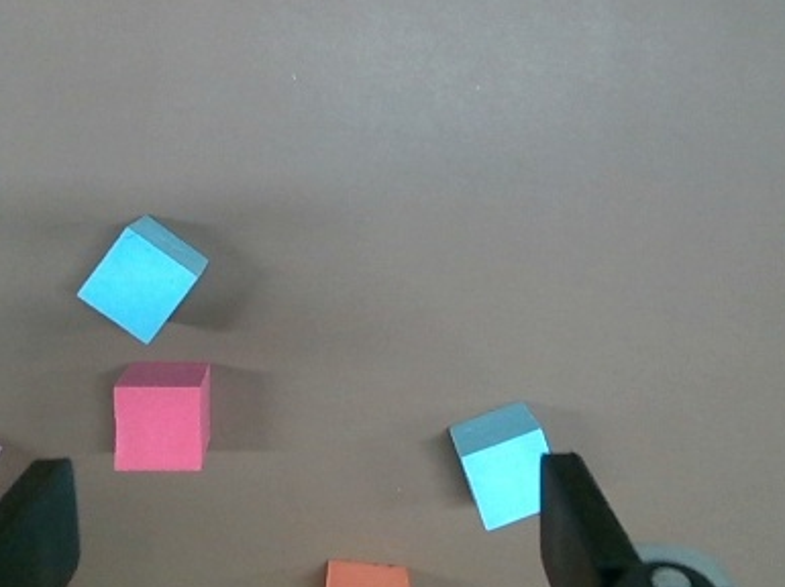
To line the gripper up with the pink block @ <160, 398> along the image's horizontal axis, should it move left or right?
Left
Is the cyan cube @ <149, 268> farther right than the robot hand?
Nope
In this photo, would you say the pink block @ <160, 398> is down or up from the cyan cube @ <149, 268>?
Down
